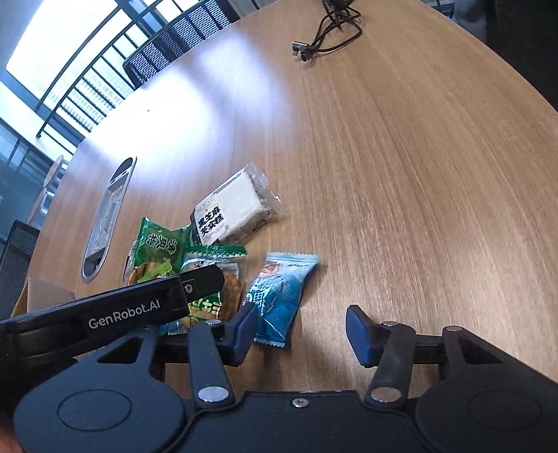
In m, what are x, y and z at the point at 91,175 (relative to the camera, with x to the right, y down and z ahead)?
(-0.468, -0.132, 0.620)

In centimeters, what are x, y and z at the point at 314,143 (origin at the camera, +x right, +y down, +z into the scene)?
(3.2, -7.7, 26.3)

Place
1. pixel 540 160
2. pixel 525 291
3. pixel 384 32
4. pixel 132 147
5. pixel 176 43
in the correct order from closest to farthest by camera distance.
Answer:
pixel 525 291 → pixel 540 160 → pixel 384 32 → pixel 132 147 → pixel 176 43

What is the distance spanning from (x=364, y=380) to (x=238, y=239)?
148 mm

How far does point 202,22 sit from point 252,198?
902mm

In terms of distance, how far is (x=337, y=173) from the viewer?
23.1 cm

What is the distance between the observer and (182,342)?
87 mm

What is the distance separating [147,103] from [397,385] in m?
0.774

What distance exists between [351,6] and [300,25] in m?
0.100

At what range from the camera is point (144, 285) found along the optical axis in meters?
0.117

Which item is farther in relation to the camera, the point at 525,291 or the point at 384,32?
the point at 384,32

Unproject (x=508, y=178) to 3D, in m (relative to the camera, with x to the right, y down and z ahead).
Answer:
(0.156, -0.036, 0.156)

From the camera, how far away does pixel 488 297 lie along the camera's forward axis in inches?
5.23

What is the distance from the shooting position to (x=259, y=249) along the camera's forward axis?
0.233m

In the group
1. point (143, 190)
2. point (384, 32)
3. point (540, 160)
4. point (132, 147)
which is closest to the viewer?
point (540, 160)

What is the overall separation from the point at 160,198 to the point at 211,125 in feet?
0.398

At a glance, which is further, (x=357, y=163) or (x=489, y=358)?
(x=357, y=163)

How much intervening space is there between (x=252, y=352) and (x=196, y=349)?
0.126m

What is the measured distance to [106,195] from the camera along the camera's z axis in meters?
0.481

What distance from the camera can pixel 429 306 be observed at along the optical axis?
0.490 ft

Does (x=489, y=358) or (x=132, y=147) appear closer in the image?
(x=489, y=358)

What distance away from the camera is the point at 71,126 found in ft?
5.819

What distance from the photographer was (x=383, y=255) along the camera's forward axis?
7.06 inches
